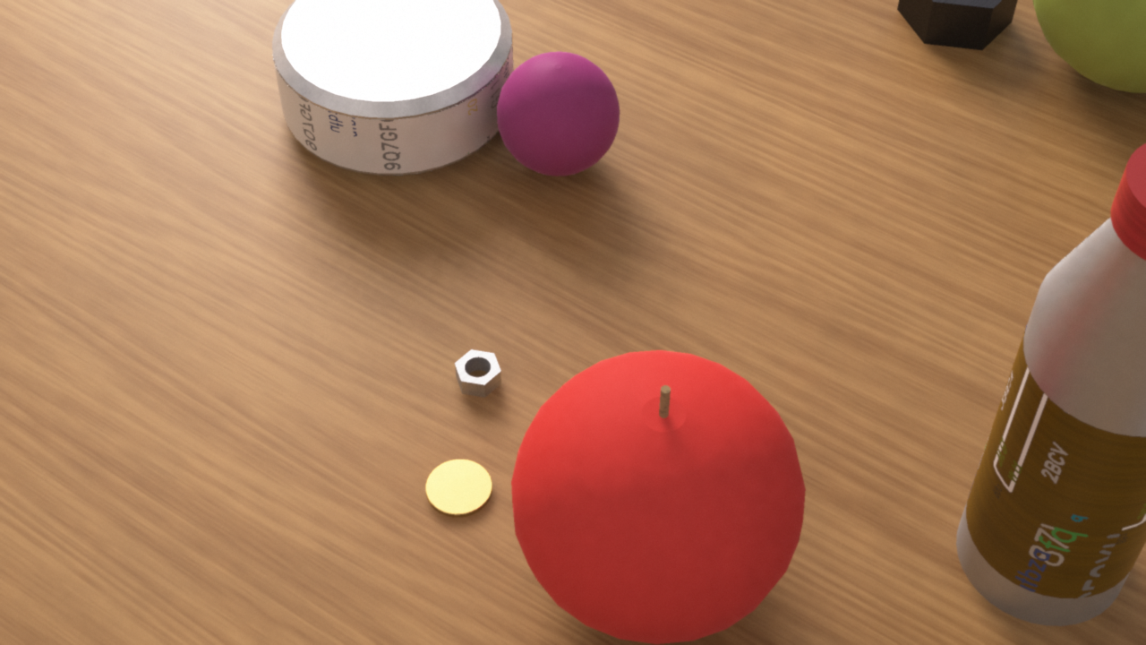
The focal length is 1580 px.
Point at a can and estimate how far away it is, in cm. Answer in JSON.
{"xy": [392, 80], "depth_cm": 53.9}
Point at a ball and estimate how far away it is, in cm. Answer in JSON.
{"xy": [558, 114], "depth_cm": 52.7}
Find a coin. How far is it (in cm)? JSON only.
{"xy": [458, 488], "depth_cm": 46.9}
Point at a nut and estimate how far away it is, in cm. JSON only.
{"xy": [476, 364], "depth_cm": 49.9}
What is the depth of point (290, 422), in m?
0.487
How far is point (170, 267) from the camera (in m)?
0.529
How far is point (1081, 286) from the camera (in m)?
0.365
